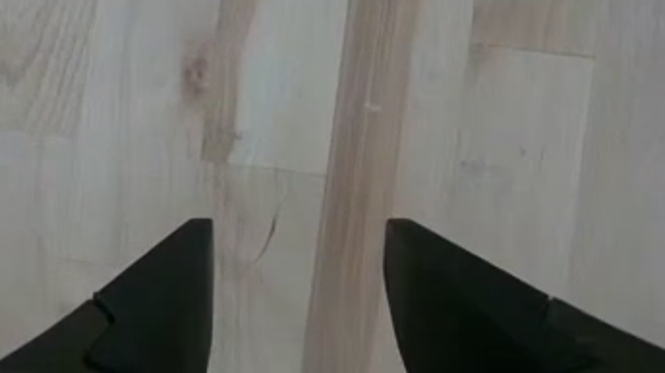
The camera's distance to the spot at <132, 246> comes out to 22.6 cm.
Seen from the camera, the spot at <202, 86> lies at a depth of 22.6 cm.
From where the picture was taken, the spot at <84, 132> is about 22.2 cm away.
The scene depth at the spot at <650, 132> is 24.9 cm.
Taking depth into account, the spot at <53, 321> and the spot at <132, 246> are 4.1 cm apart.
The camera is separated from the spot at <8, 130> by 21.8 cm.
